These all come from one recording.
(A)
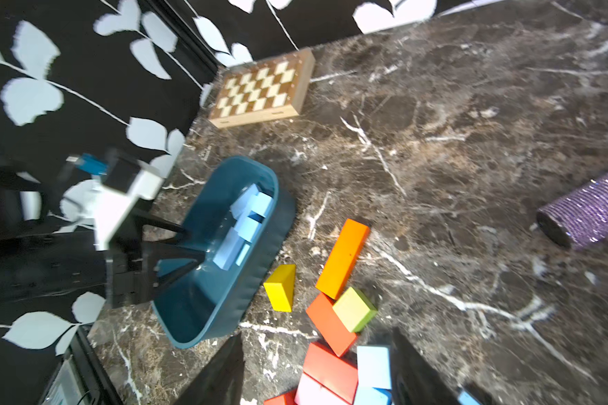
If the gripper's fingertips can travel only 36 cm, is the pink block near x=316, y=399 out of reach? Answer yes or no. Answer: No.
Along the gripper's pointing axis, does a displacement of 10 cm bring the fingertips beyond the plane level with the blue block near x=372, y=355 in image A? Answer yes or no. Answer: Yes.
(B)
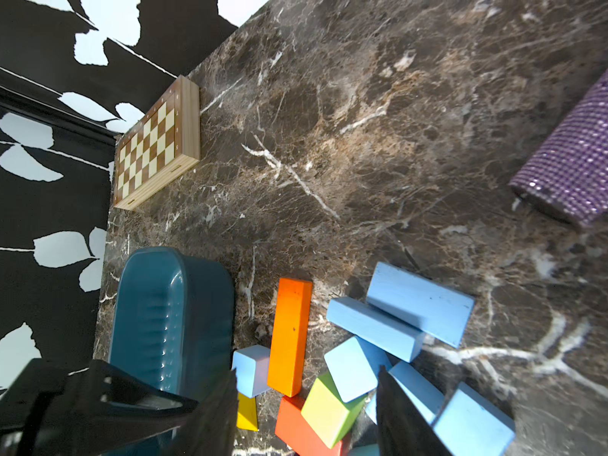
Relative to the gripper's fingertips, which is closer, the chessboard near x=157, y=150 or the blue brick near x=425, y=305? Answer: blue brick
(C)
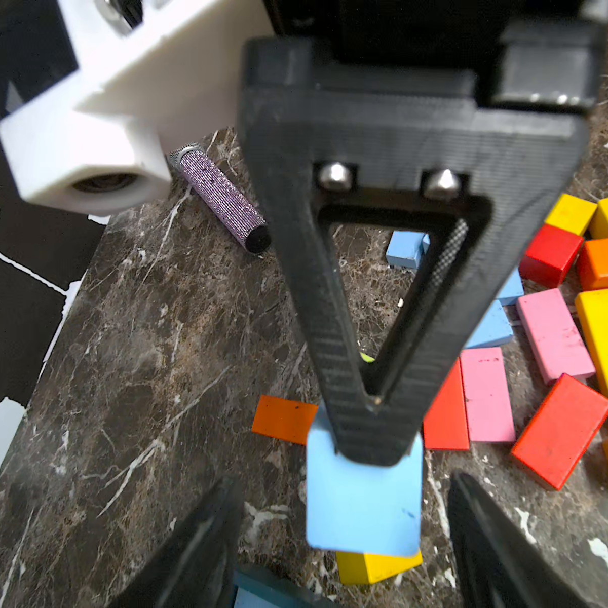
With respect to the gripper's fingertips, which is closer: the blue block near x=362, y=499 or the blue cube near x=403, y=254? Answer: blue block
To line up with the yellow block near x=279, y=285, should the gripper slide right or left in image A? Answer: left
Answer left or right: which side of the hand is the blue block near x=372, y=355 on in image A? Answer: right
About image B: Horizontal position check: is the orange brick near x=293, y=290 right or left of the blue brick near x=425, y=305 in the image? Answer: left
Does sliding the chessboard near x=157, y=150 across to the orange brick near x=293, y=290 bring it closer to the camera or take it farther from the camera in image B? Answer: closer
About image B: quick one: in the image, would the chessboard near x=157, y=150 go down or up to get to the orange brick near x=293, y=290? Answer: down
